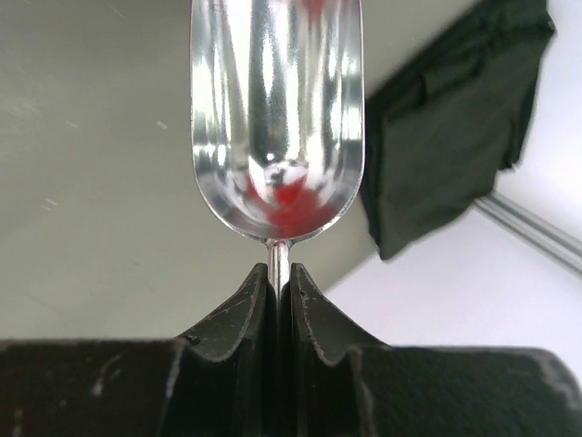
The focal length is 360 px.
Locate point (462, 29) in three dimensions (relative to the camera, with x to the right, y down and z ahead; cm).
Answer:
(15.8, -17.4, 33.3)

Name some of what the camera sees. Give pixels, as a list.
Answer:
- shiny scoop (276, 117)

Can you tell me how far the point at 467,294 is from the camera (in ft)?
1.66

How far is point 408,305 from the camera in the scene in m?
0.51

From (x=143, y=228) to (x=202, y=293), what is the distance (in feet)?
0.37

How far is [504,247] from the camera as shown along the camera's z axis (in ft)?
1.74

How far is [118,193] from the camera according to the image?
0.25 metres

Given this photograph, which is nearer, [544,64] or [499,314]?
[544,64]

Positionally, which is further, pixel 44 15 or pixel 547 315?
pixel 547 315

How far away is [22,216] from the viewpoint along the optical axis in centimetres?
22.0

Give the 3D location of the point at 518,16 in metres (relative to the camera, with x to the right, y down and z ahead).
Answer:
(0.216, -0.192, 0.344)

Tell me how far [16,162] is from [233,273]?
21.3 cm

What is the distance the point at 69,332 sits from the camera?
11.60 inches

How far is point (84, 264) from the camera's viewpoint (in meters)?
0.27

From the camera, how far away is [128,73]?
0.682 ft

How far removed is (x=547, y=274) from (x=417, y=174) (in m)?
0.27

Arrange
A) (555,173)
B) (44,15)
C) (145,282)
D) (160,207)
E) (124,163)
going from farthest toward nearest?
(555,173) > (145,282) > (160,207) > (124,163) > (44,15)

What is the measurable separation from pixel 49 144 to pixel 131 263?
116 mm
